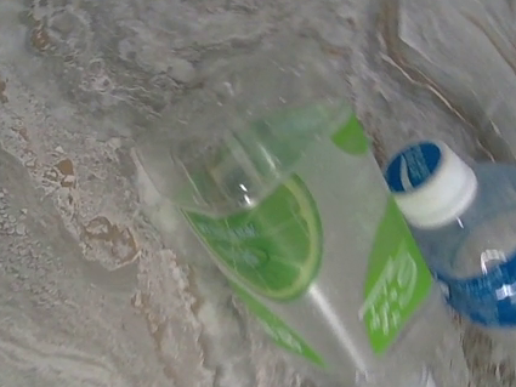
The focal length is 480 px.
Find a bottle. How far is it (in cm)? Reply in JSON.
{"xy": [262, 155], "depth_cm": 12.8}
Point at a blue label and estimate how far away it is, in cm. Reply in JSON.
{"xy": [415, 164], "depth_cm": 18.7}
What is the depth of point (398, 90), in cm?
22.2
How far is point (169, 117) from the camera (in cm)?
17.1
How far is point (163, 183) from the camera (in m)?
0.174
